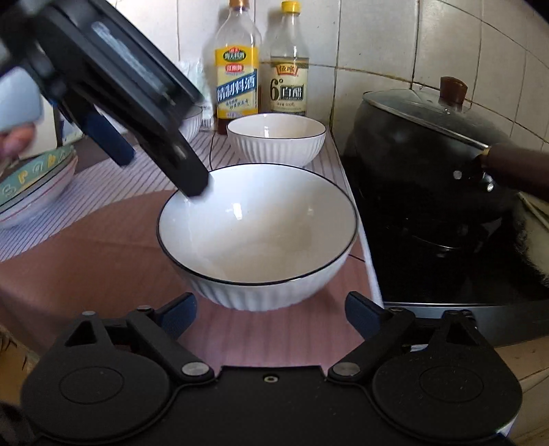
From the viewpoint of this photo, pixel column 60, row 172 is 245 millimetres away.
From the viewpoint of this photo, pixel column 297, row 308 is 166 millimetres away.
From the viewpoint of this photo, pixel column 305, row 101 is 382 millimetres away.
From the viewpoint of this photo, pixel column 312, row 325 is 157 millimetres away.
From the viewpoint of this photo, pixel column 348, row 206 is 148 millimetres away.
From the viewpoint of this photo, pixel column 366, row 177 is 300 millimetres away.
